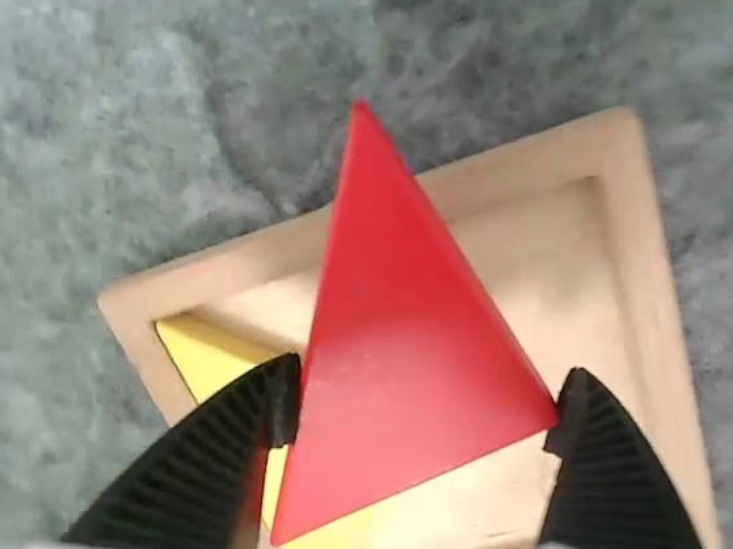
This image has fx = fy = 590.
Question: How far off is the red triangle at x=407, y=346 from the yellow triangle at x=214, y=351? Measure in inches. Tell me briefly.
Answer: Roughly 2.2 inches.

Question: Where along the depth axis is the yellow triangle at x=214, y=351, counting from the camera? Measure in inches. Tell me briefly.
Answer: Close to 5.5 inches.

Question: Work out how far the point at x=36, y=312 is from the point at x=36, y=342. Measure in inches. Tell me briefly.
Answer: About 0.4 inches, straight-line.

Question: Depth to the point at x=268, y=355, please. Measure in inches. Tell me briefly.
Answer: Looks like 5.7 inches.

Question: The red triangle at x=407, y=346: more than 7 inches from the lens or not? Reply YES or NO.
Answer: NO

